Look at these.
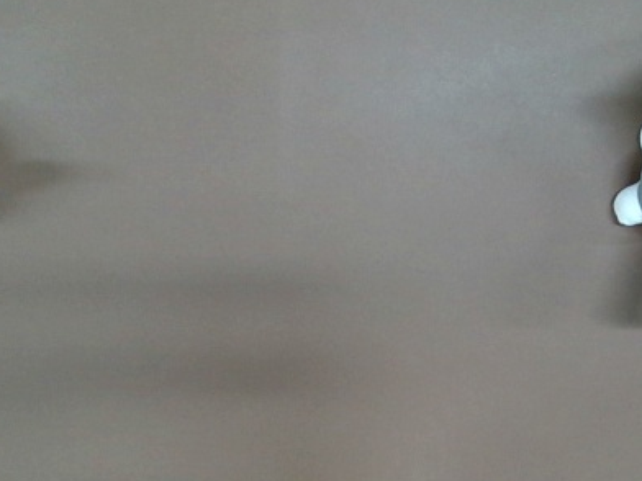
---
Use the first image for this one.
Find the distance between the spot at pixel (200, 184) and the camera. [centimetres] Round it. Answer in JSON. {"value_cm": 65}
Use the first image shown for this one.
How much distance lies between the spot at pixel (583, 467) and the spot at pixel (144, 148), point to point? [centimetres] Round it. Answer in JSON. {"value_cm": 57}
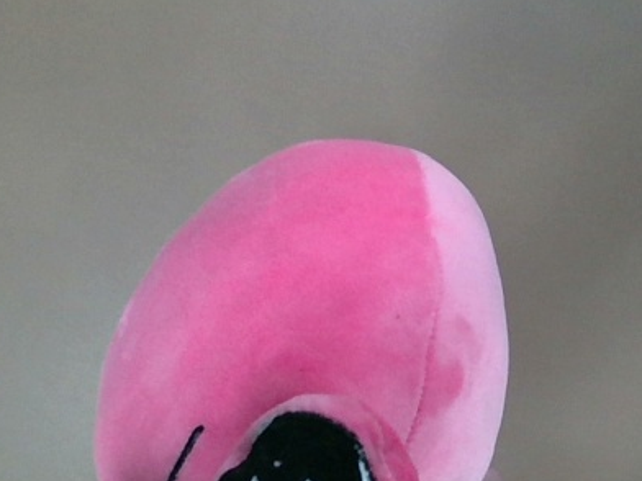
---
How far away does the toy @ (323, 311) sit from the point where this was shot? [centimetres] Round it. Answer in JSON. {"value_cm": 18}
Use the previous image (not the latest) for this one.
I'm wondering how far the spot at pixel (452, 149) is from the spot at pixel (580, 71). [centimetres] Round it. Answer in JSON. {"value_cm": 14}
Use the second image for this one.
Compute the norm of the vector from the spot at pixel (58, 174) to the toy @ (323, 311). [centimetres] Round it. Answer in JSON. {"value_cm": 50}
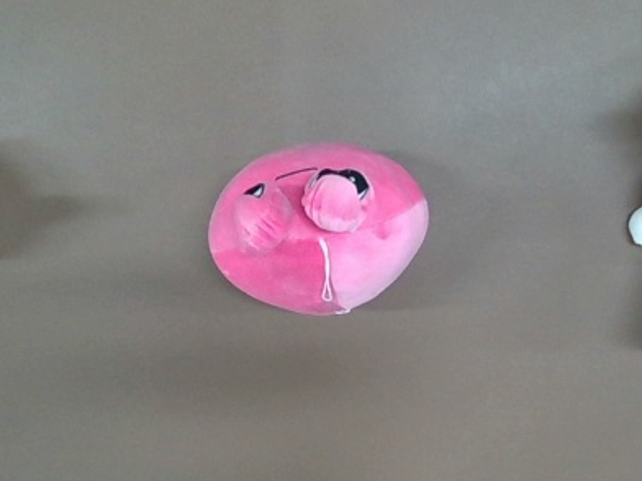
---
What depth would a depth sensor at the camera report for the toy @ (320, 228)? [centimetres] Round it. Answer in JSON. {"value_cm": 48}
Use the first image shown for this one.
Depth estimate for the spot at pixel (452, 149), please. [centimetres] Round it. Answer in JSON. {"value_cm": 63}
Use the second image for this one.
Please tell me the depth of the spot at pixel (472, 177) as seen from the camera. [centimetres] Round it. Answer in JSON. {"value_cm": 57}
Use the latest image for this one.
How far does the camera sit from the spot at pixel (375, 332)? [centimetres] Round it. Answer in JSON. {"value_cm": 65}
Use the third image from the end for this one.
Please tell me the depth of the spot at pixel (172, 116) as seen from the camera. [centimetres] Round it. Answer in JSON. {"value_cm": 64}
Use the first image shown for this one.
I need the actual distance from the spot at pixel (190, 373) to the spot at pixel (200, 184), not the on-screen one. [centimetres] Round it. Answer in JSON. {"value_cm": 20}
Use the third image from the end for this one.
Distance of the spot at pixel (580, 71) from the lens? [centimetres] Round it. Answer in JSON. {"value_cm": 61}
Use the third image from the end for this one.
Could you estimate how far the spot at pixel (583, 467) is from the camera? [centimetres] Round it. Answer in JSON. {"value_cm": 65}
